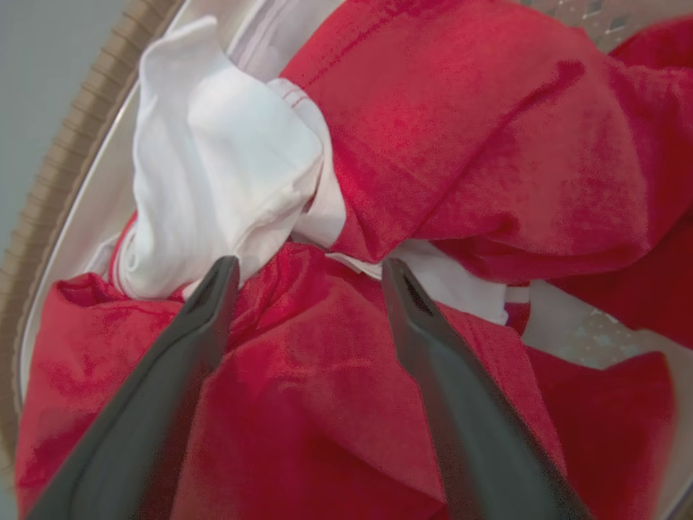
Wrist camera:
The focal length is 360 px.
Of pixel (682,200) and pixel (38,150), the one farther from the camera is pixel (38,150).
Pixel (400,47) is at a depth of 5.6 inches.
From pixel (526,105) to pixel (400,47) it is 2.1 inches.
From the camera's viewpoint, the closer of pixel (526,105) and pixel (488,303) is pixel (526,105).
